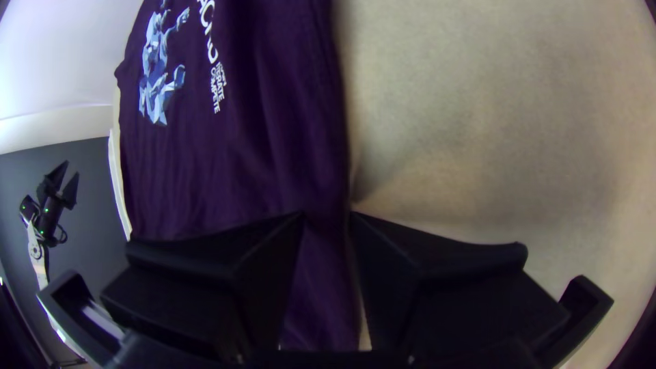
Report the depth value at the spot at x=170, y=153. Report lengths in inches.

9.2 in

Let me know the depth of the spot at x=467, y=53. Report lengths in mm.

82 mm

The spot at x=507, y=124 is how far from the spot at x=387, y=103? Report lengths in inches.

2.2 in

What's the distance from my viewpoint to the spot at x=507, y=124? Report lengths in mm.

78 mm

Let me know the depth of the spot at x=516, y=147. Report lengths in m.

0.077 m

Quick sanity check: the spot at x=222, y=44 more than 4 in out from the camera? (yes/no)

yes

